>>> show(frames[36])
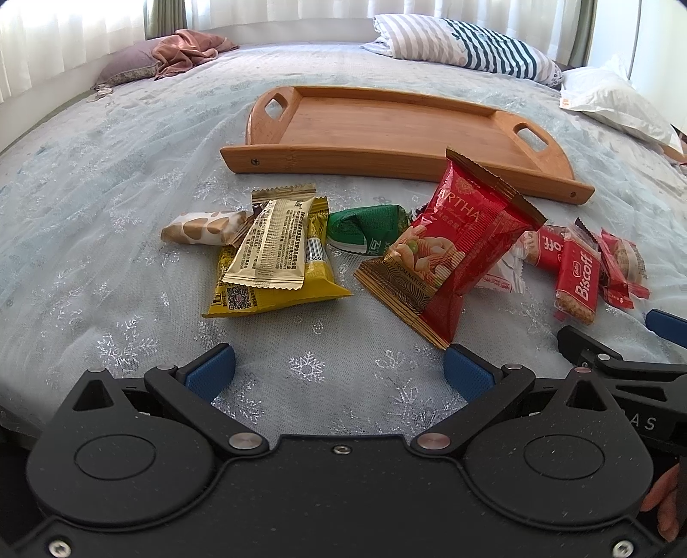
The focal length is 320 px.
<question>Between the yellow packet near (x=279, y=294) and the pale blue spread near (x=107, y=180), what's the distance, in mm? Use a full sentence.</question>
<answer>From the yellow packet near (x=279, y=294) to the pale blue spread near (x=107, y=180) it is 251 mm.</answer>
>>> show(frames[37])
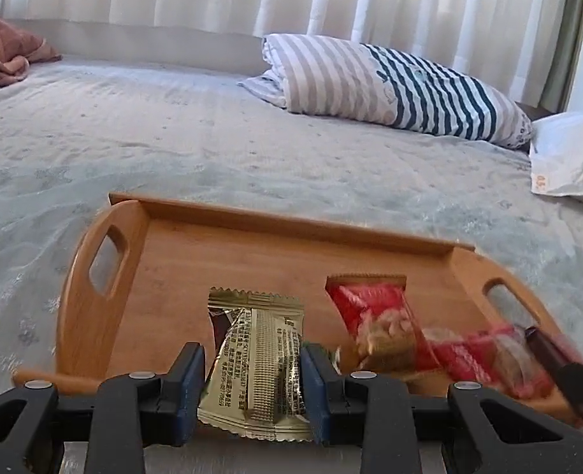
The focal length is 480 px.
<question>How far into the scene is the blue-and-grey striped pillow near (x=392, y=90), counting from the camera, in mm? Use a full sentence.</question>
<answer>Measured from the camera, the blue-and-grey striped pillow near (x=392, y=90) is 1263 mm away.</answer>
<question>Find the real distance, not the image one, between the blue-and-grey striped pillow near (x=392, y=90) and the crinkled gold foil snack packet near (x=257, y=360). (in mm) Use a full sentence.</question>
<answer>The straight-line distance between the blue-and-grey striped pillow near (x=392, y=90) and the crinkled gold foil snack packet near (x=257, y=360) is 1236 mm.</answer>
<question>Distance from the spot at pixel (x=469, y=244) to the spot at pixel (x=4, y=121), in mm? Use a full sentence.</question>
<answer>The distance from the spot at pixel (x=4, y=121) to the spot at pixel (x=469, y=244) is 710 mm.</answer>
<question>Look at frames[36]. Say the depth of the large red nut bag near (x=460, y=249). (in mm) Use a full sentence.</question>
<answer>The camera's distance to the large red nut bag near (x=460, y=249) comes out to 142 mm.</answer>
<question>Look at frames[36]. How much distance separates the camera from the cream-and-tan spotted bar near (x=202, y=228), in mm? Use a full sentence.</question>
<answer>The camera sees the cream-and-tan spotted bar near (x=202, y=228) at a depth of 178 mm.</answer>
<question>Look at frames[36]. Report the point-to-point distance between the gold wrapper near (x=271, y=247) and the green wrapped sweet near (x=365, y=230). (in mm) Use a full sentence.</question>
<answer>A string stretched from the gold wrapper near (x=271, y=247) to the green wrapped sweet near (x=365, y=230) would measure 59 mm.</answer>
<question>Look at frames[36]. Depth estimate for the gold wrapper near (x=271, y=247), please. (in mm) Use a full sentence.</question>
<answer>The z-distance from the camera to the gold wrapper near (x=271, y=247) is 165 mm.</answer>
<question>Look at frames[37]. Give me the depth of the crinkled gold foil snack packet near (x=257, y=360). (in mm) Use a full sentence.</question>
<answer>The z-distance from the camera to the crinkled gold foil snack packet near (x=257, y=360) is 149 mm.</answer>
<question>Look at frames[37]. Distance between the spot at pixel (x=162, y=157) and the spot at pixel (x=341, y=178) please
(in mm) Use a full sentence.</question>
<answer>The real-world distance between the spot at pixel (x=162, y=157) and the spot at pixel (x=341, y=178) is approximately 262 mm.</answer>
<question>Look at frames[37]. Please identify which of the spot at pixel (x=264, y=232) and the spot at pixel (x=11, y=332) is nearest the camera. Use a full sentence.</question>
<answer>Of the spot at pixel (x=264, y=232) and the spot at pixel (x=11, y=332), nearest the camera position is the spot at pixel (x=11, y=332).</answer>
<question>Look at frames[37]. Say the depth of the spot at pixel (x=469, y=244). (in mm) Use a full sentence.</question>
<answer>The camera's distance to the spot at pixel (x=469, y=244) comes out to 493 mm.</answer>
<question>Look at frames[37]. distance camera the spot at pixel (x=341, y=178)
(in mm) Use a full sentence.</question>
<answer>The spot at pixel (x=341, y=178) sits 698 mm from the camera.</answer>
